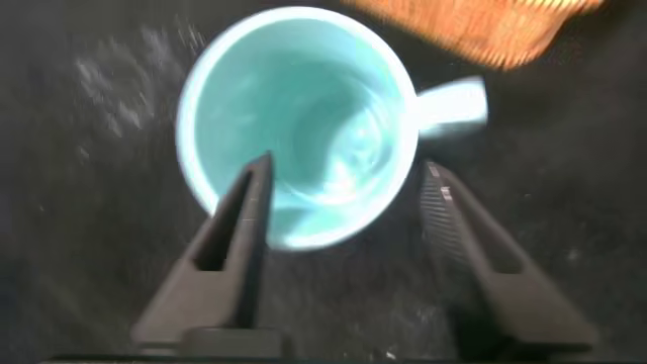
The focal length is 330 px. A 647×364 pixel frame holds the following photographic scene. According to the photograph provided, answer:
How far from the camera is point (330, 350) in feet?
0.644

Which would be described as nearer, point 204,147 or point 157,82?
point 204,147

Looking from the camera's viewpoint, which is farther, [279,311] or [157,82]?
[157,82]

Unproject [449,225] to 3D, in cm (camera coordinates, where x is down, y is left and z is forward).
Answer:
(1.1, -3.5, 9.1)

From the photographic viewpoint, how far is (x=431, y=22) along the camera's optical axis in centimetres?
18.0

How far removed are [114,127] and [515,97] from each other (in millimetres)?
263

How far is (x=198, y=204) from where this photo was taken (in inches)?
8.63

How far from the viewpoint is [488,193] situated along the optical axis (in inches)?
7.21

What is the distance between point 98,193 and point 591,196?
311 millimetres

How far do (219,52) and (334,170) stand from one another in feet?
0.273

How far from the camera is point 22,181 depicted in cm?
24.9

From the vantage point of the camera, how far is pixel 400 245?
19.2 cm

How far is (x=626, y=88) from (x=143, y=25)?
304 millimetres

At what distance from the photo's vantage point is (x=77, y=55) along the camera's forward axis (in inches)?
9.66

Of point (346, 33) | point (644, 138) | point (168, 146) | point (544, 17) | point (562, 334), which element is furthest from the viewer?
point (168, 146)

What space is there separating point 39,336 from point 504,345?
0.311m

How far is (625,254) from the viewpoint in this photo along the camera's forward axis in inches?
6.63

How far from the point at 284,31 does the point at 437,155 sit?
0.117m

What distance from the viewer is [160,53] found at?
0.759 ft

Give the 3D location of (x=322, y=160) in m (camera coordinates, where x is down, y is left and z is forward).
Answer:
(-0.013, -0.001, 0.173)

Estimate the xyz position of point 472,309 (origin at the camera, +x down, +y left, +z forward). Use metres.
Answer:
(0.029, -0.035, 0.076)

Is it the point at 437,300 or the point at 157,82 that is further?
the point at 157,82

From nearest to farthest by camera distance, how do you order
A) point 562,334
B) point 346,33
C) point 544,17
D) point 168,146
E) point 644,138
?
1. point 562,334
2. point 346,33
3. point 544,17
4. point 644,138
5. point 168,146
